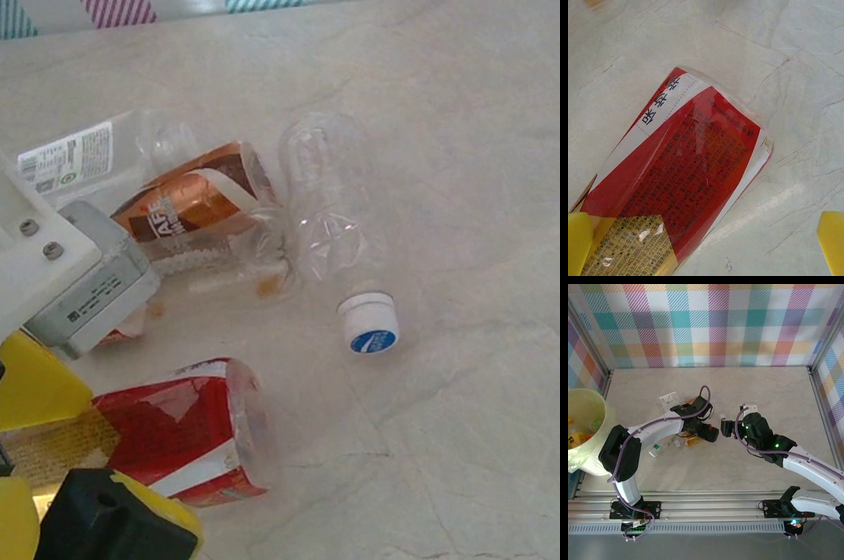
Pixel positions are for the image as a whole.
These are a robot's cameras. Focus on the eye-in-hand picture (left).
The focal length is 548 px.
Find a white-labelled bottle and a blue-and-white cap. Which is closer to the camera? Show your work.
White-labelled bottle: pixel (82, 154), depth ~ 42.1 cm
Blue-and-white cap: pixel (371, 324), depth ~ 28.5 cm
Depths: 28.5 < 42.1
Closer: blue-and-white cap
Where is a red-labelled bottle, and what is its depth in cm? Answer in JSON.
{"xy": [187, 435], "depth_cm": 25.9}
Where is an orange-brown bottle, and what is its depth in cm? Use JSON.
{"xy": [193, 210], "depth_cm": 35.5}
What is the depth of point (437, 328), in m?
0.322
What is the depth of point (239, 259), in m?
0.348
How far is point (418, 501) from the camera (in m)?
0.275
